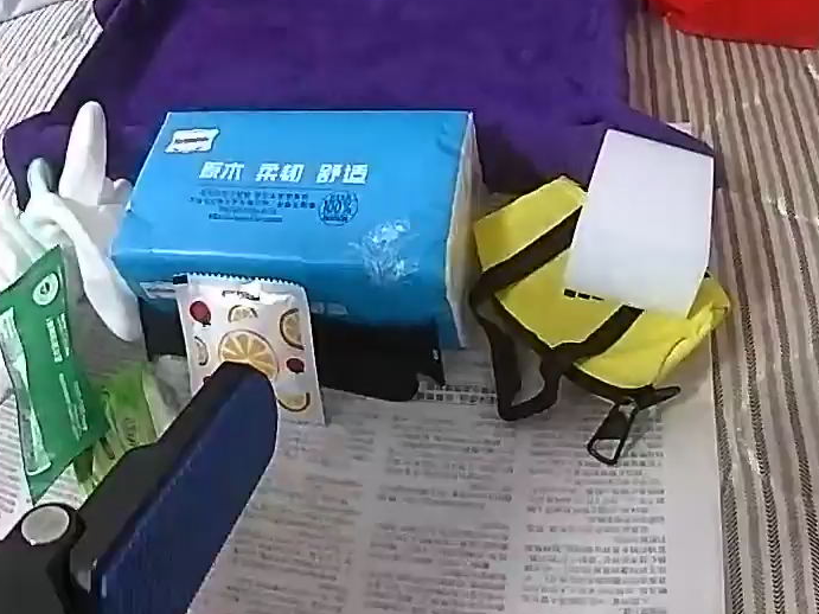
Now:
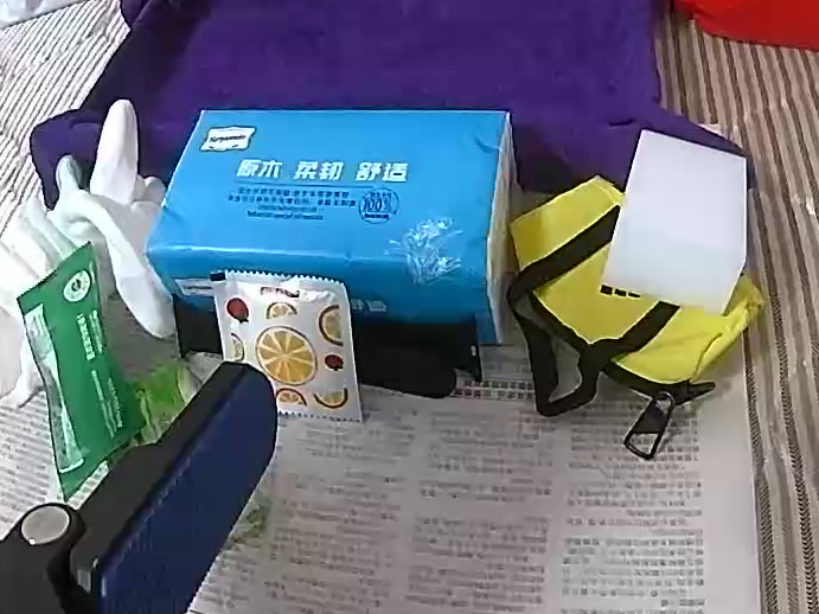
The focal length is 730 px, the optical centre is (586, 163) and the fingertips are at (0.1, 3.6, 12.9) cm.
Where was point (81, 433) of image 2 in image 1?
[48, 436]
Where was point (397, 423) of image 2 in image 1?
[358, 427]
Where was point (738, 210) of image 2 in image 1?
[703, 210]
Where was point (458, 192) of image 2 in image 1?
[417, 194]
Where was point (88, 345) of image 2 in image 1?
[56, 348]
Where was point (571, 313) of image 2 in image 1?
[533, 316]
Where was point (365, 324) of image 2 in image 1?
[326, 327]
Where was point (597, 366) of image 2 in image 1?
[560, 370]
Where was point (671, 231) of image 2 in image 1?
[634, 232]
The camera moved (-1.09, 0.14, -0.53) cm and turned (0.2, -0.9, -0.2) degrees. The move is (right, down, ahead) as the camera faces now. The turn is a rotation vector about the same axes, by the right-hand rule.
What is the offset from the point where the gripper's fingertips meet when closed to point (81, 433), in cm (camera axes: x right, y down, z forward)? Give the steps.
Match in image 1: (48, 436)
Lens distortion: too large to triangulate
Depth ≈ 23.8 cm
Right of the camera ≈ -21.3 cm
Down from the camera ≈ 11.4 cm
Offset = (right, down, depth) − fingertips = (-21.3, 11.4, 23.8) − (0.1, 3.6, 12.9) = (-21.4, 7.8, 10.9) cm
Would closing now pinch that exact spot? no
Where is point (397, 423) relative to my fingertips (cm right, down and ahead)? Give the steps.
Match in image 1: (358, 427)
Lens distortion: too large to triangulate
Depth ≈ 28.0 cm
Right of the camera ≈ -7.8 cm
Down from the camera ≈ 10.7 cm
Offset = (right, down, depth) − fingertips = (-7.8, 10.7, 28.0) − (0.1, 3.6, 12.9) = (-7.9, 7.1, 15.1) cm
Would closing now pinch that exact spot? no
